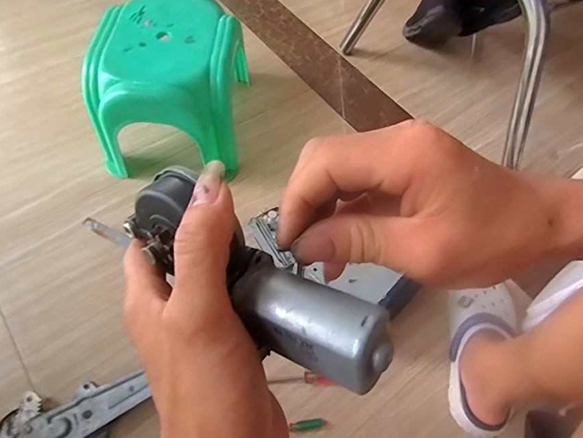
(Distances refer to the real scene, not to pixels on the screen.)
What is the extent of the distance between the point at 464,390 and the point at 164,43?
2.632 feet

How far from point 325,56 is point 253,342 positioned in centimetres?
106.6

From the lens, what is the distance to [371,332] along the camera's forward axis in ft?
0.53

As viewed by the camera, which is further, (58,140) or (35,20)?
(35,20)

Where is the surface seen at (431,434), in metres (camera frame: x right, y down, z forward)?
(0.235, 0.361, 0.668)

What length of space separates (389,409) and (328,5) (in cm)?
107.3

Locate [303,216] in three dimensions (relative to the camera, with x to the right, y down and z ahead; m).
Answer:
(0.006, -0.001, 0.182)

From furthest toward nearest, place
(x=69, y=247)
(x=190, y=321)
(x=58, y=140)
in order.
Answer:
(x=58, y=140) → (x=69, y=247) → (x=190, y=321)

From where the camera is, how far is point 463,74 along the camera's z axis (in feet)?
3.60

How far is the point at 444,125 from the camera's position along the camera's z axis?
103.1cm

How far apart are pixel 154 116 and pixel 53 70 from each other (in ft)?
1.48

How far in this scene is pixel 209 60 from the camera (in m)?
0.75

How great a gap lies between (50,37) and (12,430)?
2.994ft

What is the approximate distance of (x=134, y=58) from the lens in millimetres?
730

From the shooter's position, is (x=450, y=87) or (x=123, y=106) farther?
(x=450, y=87)

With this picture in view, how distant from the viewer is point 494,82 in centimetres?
113.2

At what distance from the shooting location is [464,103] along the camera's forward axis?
1055mm

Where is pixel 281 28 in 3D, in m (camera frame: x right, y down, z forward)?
(-0.028, -0.546, 1.151)

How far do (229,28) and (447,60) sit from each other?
63.8cm

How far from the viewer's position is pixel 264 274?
19.5cm

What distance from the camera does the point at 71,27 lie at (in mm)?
1059

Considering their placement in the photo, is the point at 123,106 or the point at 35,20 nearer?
the point at 123,106

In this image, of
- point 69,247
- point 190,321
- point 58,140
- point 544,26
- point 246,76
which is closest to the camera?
point 190,321
